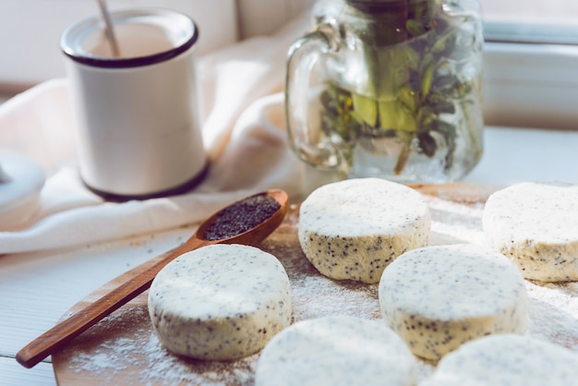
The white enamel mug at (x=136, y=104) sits 68.1 cm from the camera.
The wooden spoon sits 61.7 cm from the camera.
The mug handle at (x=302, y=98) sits 70.4 cm from the camera.
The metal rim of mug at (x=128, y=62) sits 66.5 cm from the camera.
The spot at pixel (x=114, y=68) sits 66.6 cm from the camera.
